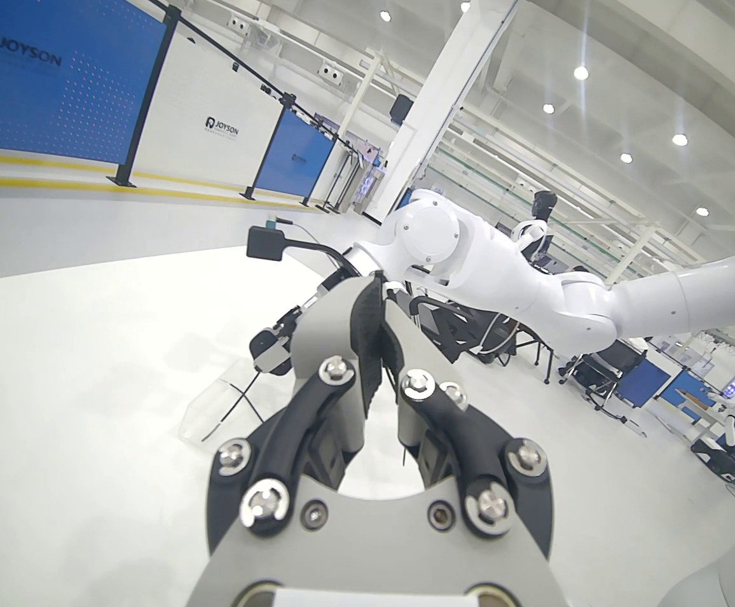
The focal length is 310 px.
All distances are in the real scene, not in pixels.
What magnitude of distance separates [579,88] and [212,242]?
16.490ft

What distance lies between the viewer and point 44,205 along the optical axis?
4.873ft

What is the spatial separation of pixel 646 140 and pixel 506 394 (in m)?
4.373

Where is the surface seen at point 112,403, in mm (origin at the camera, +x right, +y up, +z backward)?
(-240, -93, -280)

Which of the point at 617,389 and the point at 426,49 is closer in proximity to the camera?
the point at 617,389

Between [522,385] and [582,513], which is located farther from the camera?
[522,385]

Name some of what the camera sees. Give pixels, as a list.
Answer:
- short black strip [403,457]

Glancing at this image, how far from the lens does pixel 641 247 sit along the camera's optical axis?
4.578 m

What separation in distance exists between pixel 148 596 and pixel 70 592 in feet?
0.148

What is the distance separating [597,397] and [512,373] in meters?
1.459

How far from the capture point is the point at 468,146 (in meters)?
5.104

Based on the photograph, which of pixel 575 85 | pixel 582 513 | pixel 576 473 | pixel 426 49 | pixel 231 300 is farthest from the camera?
pixel 426 49

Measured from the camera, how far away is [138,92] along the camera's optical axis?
1875mm

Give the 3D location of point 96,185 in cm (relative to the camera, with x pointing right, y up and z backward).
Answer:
(-172.1, 74.8, -187.8)

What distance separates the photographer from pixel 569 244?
4.961 metres

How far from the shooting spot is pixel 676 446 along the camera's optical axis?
10.752 feet

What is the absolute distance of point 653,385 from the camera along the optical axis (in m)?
3.683

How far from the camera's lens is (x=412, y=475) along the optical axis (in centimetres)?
39.4
